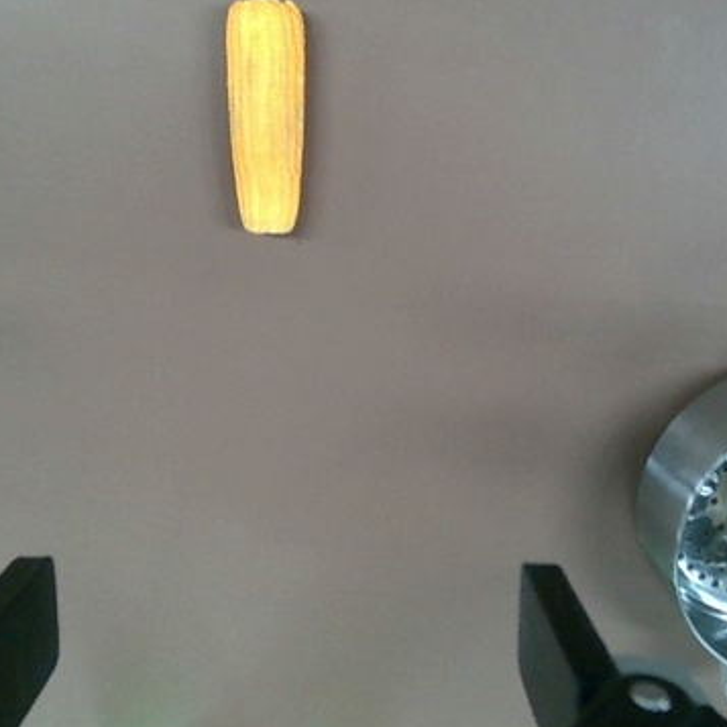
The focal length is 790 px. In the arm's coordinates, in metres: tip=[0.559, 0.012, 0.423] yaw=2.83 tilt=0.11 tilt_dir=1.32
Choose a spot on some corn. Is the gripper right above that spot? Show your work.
Corn: pixel (263, 31)
Spot straight below the gripper: (322, 247)
Gap right in the picture ≈ -0.033 m
Gap up in the picture ≈ 0.148 m
Picture right, in the arm's axes = (cos(yaw), sin(yaw)) = (cos(2.83), sin(2.83)) = (-0.952, 0.307)
Picture up, in the arm's axes = (-sin(yaw), cos(yaw)) = (-0.307, -0.952)
Move = gap right · picture right + gap up · picture up = -0.033 · (-0.952, 0.307) + 0.148 · (-0.307, -0.952) = (-0.014, -0.151) m
Goal = tip + move = (0.559, 0.012) + (-0.014, -0.151) = (0.545, -0.139) m
Distance to move = √((-0.014)² + (-0.151)²) = 0.152 m
Lined up (within 0.02 m)? 0.152 ≥ 0.02, so no
